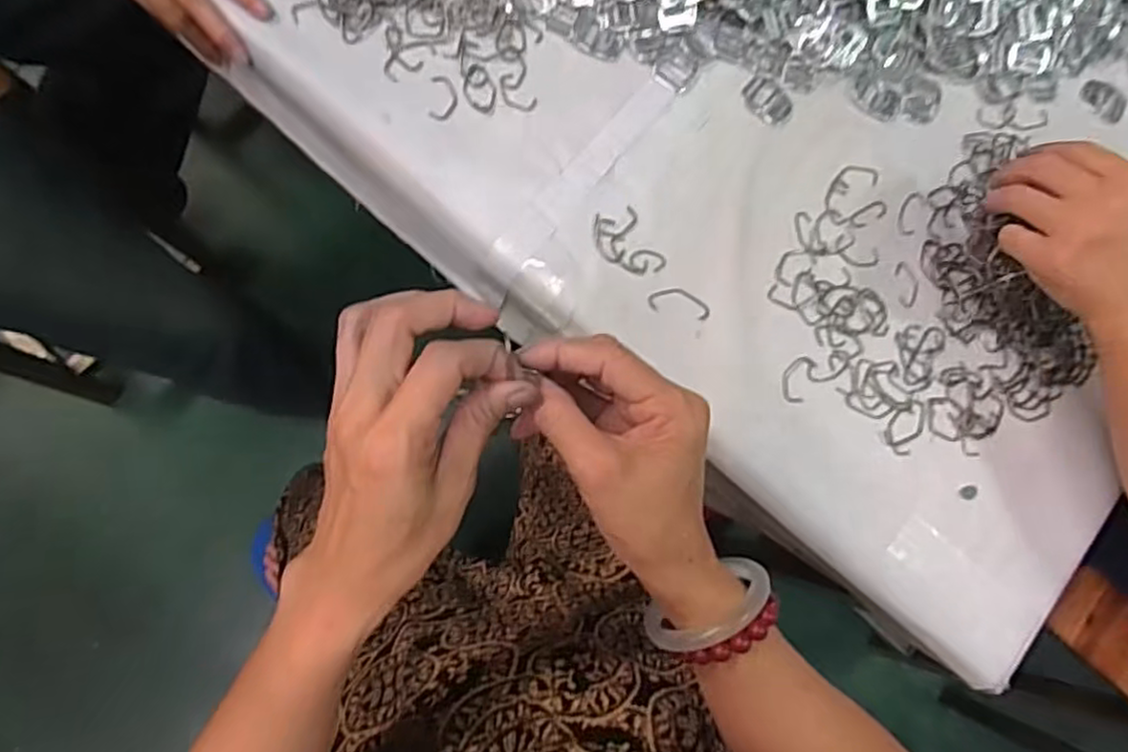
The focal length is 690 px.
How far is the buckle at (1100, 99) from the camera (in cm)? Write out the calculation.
Endpoints: (1085, 81), (1121, 119)
Physical size ≈ 4.3 cm
Size in pixels = sqrt((1121 - 1085)^2 + (119 - 81)^2) = 52 px
Depth = focal length * physical size / size in pixels = 690 * 4.3 / 52 = 57.1 cm
